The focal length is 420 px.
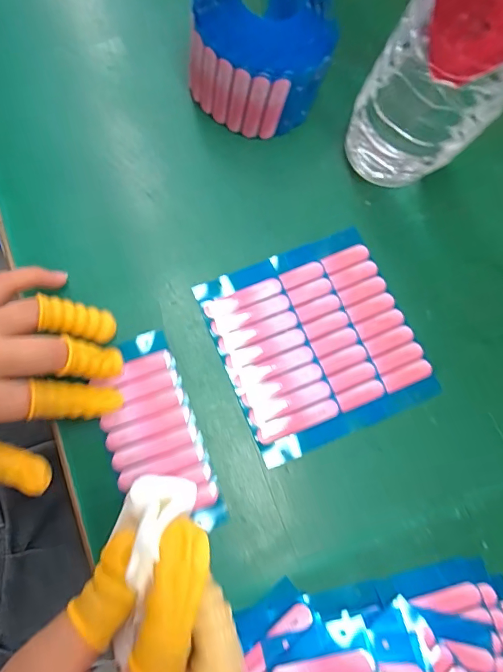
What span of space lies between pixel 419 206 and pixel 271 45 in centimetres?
14.2

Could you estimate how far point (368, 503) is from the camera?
26.5cm

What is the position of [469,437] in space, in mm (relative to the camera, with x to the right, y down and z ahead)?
(128, 62, 283)

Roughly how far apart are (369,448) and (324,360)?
5.8 cm

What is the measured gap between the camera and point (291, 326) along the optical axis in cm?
27.4

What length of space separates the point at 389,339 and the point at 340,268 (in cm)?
5.5

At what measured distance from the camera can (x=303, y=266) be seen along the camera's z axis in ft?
0.937

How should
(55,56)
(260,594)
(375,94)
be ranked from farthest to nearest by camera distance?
(55,56) → (375,94) → (260,594)

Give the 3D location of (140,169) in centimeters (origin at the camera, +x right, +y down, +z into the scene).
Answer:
(-7.7, -11.3, 27.9)

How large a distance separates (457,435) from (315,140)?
0.704ft

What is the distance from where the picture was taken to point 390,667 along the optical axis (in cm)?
22.9

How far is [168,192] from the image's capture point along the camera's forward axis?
0.282 m

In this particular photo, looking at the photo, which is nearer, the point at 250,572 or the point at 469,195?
the point at 250,572

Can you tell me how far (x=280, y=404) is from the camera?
0.865ft

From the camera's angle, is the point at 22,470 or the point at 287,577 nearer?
the point at 22,470

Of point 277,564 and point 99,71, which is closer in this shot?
point 277,564

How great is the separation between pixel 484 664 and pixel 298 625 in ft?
0.320

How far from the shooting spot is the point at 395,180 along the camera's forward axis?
304mm

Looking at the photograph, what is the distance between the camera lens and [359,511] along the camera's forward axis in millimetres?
264

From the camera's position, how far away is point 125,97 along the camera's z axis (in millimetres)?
290

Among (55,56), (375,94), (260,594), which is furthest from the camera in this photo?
(55,56)

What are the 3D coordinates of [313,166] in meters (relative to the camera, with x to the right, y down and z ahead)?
(0.039, -0.118, 0.305)

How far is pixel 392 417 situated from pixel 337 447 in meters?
0.039
